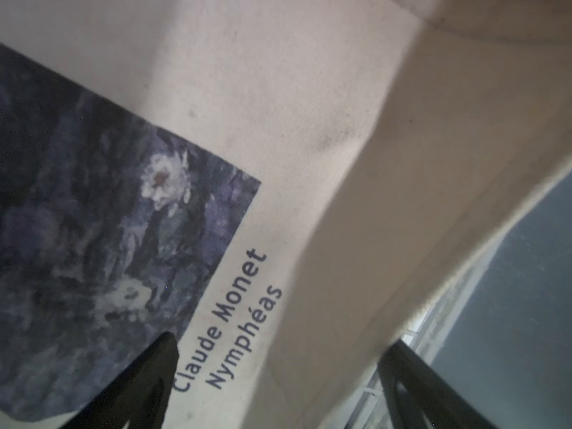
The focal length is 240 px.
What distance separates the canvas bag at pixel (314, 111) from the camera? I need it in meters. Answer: 0.111 m
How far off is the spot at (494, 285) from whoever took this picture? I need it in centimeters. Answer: 22.7 cm
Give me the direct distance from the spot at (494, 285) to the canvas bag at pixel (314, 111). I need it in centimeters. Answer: 23.7 cm
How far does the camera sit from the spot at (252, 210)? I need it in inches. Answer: 5.2 in
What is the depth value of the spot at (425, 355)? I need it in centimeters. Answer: 23.4 cm
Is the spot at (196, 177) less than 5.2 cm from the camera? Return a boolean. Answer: false
